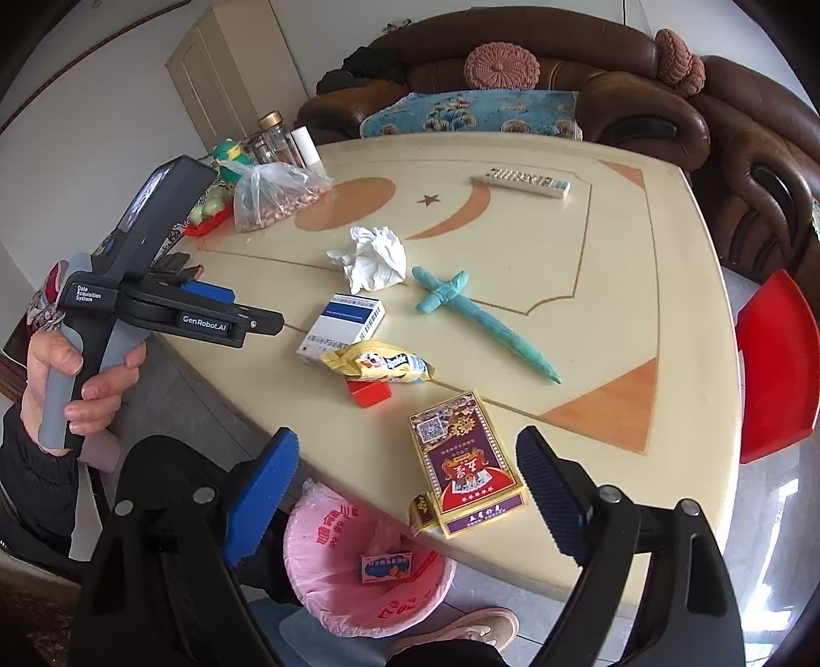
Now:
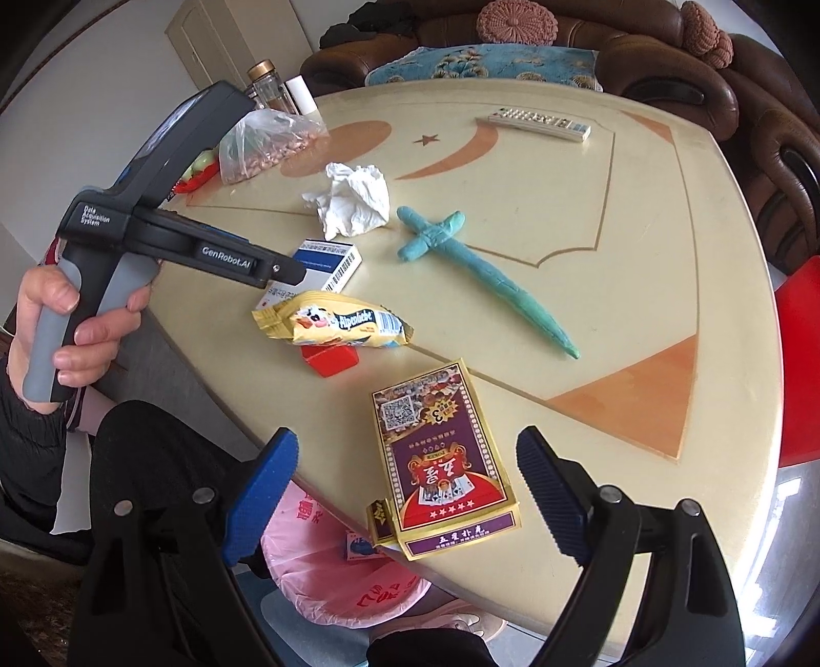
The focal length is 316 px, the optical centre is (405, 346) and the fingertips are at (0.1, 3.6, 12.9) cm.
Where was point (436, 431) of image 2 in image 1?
[460, 441]
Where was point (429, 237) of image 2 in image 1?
[441, 294]
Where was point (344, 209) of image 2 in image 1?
[367, 268]
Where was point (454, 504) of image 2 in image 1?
[478, 490]
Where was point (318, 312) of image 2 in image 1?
[373, 356]
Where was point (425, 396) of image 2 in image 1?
[450, 417]
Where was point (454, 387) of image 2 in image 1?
[471, 408]
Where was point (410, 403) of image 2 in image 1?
[439, 422]
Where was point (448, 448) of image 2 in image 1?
[470, 451]
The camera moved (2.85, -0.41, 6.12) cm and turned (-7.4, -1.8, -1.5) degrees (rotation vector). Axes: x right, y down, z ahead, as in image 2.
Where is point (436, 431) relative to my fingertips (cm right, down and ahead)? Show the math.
Same point in image 1: (460, 441)
Lens distortion: too large to triangulate
Estimated depth ≈ 16.0 cm
Right of the camera = (x - centre x) * depth / focal length = (436 - 405) * 16.0 / 316 = 1.6 cm
Down from the camera = (y - centre y) * depth / focal length = (431 - 346) * 16.0 / 316 = 4.3 cm
Offset = (right, down, depth) - fingertips = (1.6, 4.3, 16.0) - (0.1, 3.6, 12.9) = (1.5, 0.7, 3.1) cm
Is that point where the fingertips would close? no
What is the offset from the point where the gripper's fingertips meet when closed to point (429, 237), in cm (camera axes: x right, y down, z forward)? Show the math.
Same point in image 1: (441, 294)
Lens distortion: small
Corrected for the turn = (441, 294) rotated by (7.4, 1.8, 1.5) degrees = (454, 252)
Shift in x = 454 - 429 = 25 px
Pixels from centre = 454 - 405 = 49 px
Depth = (focal length * move right - pixels from centre * move ahead) / shift = (316 * 2.85 - 49 * 6.12) / 25 = (900.6 - 299.88) / 25 = 600.72 / 25 = 24.0 cm
Right of the camera ≈ 1.9 cm
Down from the camera ≈ -8.7 cm
Offset = (right, down, depth) - fingertips = (1.9, -8.7, 24.0) - (0.1, 3.6, 12.9) = (1.8, -12.3, 11.1) cm
Is that point where the fingertips would close? no
